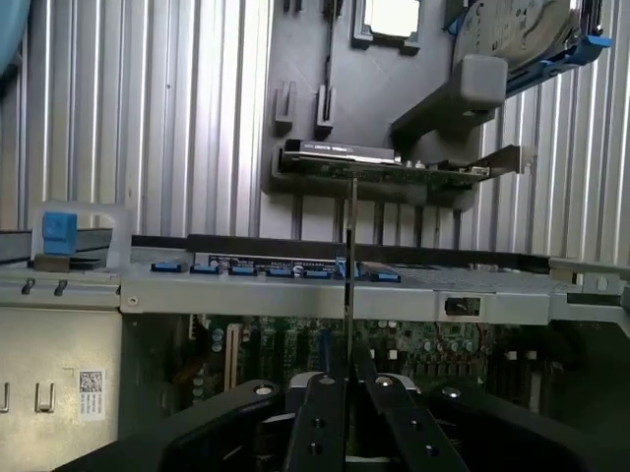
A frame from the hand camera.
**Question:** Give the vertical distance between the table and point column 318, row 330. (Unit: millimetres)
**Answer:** Its height is 18 mm.

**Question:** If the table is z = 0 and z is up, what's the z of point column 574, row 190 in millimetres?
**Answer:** It's 0 mm up.

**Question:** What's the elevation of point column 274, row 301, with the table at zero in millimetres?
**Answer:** Its height is 169 mm.

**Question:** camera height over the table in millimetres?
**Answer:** It's 361 mm up.

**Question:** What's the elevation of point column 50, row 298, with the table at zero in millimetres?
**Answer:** Its height is 168 mm.

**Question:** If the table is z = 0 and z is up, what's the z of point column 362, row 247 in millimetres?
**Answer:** It's 15 mm up.

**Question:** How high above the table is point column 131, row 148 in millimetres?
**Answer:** Its height is 0 mm.

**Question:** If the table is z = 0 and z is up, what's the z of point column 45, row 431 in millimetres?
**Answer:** Its height is 164 mm.

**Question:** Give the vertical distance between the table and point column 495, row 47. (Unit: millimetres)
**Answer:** It's 81 mm up.

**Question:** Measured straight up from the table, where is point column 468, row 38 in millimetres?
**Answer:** It's 40 mm up.

